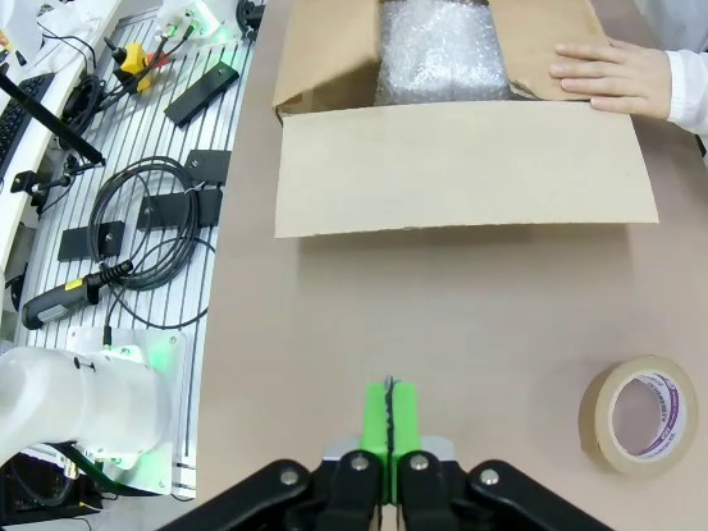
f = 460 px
Query: Which of point (176, 515) or point (199, 250) is the shorter distance from the camera?
Result: Point (199, 250)
Query: Guess how far point (49, 105) is from the lens. Give it in centimetres. No need to be exact.
Result: ~81 cm
Query: Estimate depth: point (19, 497). Give it in centimetres. No need to be exact.
Result: ~95 cm
Query: How far into the scene is point (400, 402), counting from the camera in centimetres? No need to be exact.
Result: ~13 cm
Query: Guess how far point (95, 467) is from the lens. Give it in centimetres. No need to be exact.
Result: ~52 cm
Query: From this vantage point, how far off is point (546, 140) in centimetres? No need to be exact.
Result: ~37 cm
